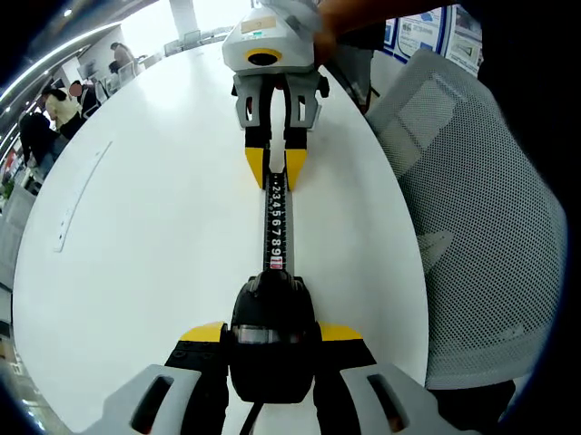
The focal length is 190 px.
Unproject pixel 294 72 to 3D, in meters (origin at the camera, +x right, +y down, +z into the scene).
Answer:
(0.013, -0.155, 0.140)

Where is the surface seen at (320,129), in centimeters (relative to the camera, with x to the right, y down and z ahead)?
(5.9, -15.4, 25.8)

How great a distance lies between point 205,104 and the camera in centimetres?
33.6

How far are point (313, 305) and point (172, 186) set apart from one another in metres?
0.233

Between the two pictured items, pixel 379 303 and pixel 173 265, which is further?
pixel 173 265

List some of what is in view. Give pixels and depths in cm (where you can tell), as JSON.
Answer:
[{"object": "blade", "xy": [275, 222], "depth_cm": 18.9}, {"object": "black tape measure case", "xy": [271, 336], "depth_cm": 7.8}, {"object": "grey mesh chair", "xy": [472, 227]}]

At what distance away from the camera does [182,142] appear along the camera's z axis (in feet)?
0.907

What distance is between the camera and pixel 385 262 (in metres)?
0.169

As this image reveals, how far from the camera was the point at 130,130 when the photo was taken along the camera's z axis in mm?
354

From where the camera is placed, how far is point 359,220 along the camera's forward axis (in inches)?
7.48

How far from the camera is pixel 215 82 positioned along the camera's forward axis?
40.0 centimetres

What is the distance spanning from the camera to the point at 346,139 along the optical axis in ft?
0.806

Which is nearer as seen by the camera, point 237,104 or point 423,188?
point 237,104

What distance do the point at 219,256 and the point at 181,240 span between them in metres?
0.053

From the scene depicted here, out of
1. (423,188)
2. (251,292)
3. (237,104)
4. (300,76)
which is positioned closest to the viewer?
(251,292)

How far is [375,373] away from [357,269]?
0.125 metres

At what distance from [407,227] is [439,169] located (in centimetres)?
10.8

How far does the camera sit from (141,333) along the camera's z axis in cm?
15.1
